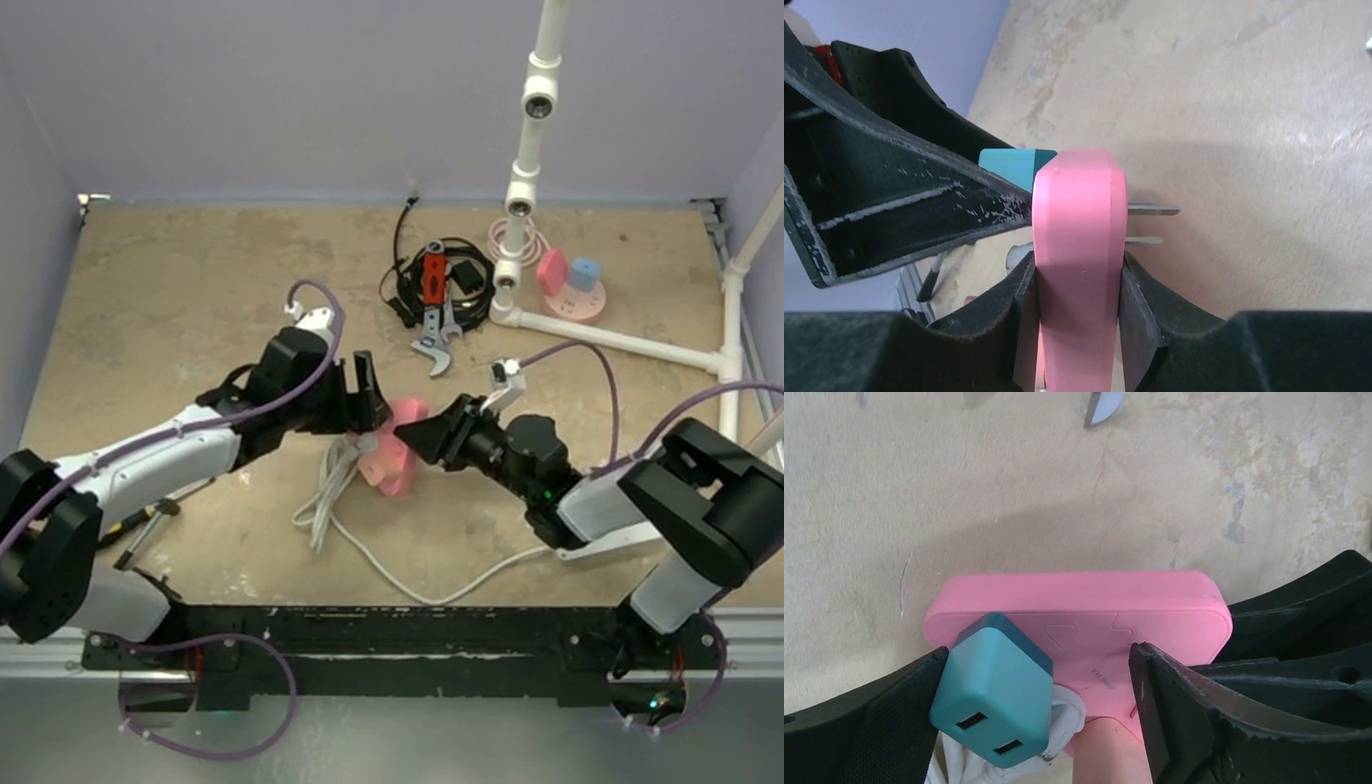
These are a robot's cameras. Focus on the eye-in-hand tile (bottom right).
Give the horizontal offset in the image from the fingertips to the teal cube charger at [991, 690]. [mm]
Left by 15 millimetres.
